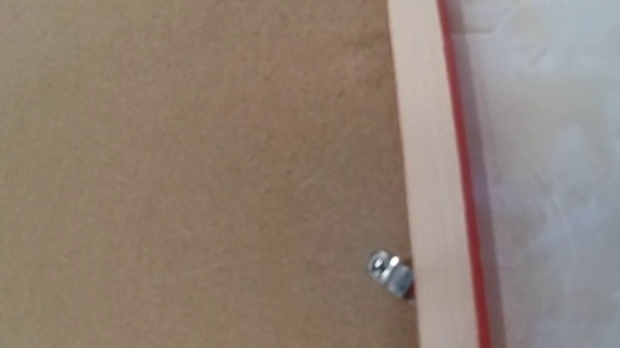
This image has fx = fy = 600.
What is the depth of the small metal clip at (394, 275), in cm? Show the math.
True span: about 1.6 cm
Endpoints: (371, 255), (411, 289)
Span in the image = sqrt((411 - 371)^2 + (289 - 255)^2) = 52 px
Distance = focal length * true span / span in the image = 600 * 1.6 / 52 = 18.5 cm
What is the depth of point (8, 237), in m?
0.232
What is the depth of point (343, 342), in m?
0.174
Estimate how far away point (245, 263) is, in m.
0.192
